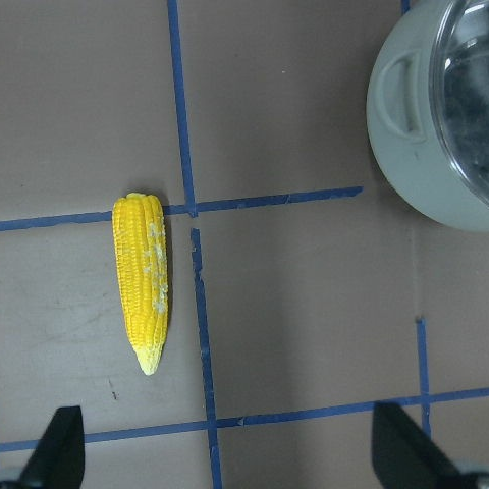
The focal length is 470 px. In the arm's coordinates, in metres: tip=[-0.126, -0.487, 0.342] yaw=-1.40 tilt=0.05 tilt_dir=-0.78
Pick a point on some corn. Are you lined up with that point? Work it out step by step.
Corn: at (142, 290)
Going straight down, the gripper lands at: (185, 274)
Offset right in the picture ≈ -0.045 m
Offset up in the picture ≈ -0.010 m
Picture right, in the arm's axes = (cos(yaw), sin(yaw)) = (cos(-1.40), sin(-1.40)) = (0.170, -0.985)
Picture up, in the arm's axes = (-sin(yaw), cos(yaw)) = (0.985, 0.170)
Move = offset right × picture right + offset up × picture up = -0.045 × (0.170, -0.985) + (-0.010) × (0.985, 0.170) = (-0.018, 0.043) m
New position = tip + move = (-0.126, -0.487) + (-0.018, 0.043) = (-0.144, -0.444) m
Length of the move = √((-0.018)² + 0.043²) = 0.047 m
Lined up (within 0.02 m)? 0.047 ≥ 0.02, so no
